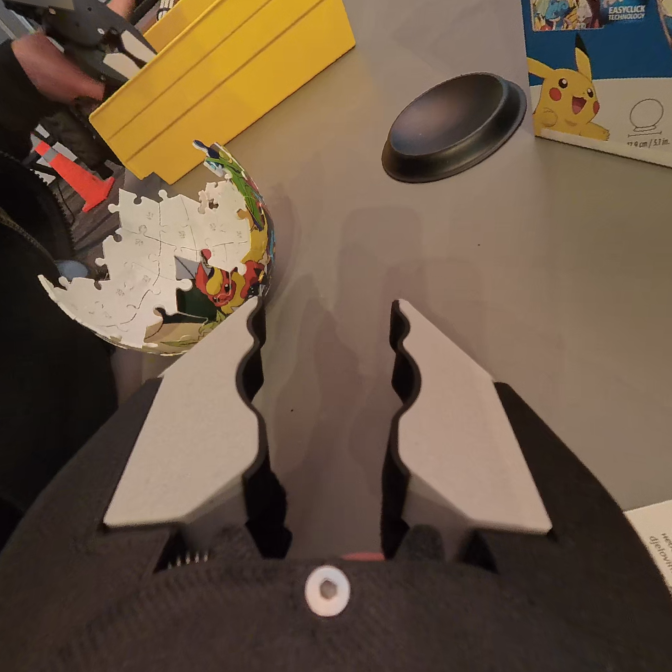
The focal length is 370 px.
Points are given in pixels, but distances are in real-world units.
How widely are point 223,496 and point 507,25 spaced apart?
0.358 meters

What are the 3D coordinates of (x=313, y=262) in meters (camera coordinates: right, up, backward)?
(-0.015, 0.050, -0.250)

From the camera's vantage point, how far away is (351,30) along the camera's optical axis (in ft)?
1.240

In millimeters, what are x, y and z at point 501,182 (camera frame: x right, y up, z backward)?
(90, 84, -206)

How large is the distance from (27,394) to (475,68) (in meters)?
0.363

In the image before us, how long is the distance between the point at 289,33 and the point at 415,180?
0.843ft

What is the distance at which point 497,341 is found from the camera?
0.534 ft

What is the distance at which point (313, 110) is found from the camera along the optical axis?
36.4 centimetres

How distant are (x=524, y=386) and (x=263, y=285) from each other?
141 mm

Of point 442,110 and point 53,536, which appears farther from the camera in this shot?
point 442,110

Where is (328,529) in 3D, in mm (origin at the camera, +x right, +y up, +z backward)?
(-4, -82, -157)

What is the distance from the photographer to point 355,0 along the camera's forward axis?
1.503 feet

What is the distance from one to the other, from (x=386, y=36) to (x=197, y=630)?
1.522ft

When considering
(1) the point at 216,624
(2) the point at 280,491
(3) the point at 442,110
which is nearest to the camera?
(1) the point at 216,624

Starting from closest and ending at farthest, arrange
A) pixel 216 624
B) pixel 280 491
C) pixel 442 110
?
pixel 216 624, pixel 280 491, pixel 442 110

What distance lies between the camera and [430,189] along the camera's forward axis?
23.0 centimetres

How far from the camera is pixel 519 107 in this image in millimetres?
222

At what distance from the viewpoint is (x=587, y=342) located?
5.72 inches

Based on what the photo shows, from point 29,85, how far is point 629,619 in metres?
0.620

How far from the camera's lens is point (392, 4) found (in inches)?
15.59

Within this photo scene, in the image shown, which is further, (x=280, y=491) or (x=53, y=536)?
(x=280, y=491)

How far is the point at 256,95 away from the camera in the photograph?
1.317ft

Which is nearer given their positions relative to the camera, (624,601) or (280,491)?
(624,601)
